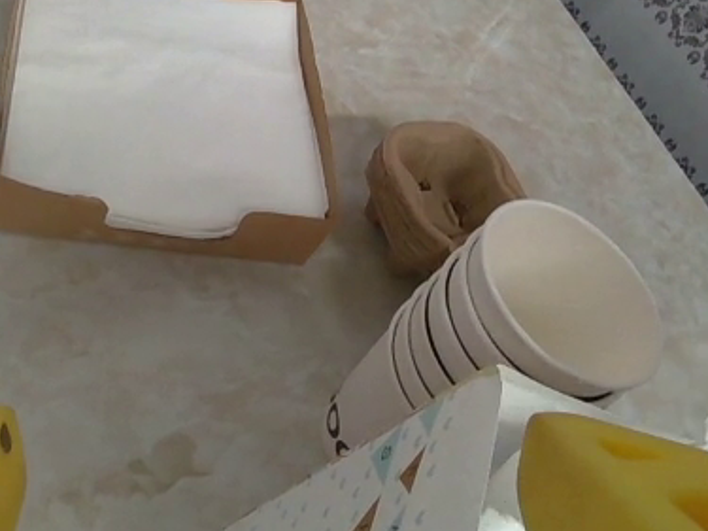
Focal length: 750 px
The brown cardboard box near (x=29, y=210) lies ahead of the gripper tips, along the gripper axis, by 298 millimetres.
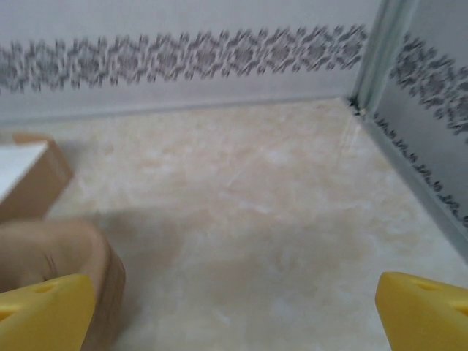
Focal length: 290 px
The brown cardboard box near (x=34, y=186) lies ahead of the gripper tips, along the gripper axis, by 199 millimetres.
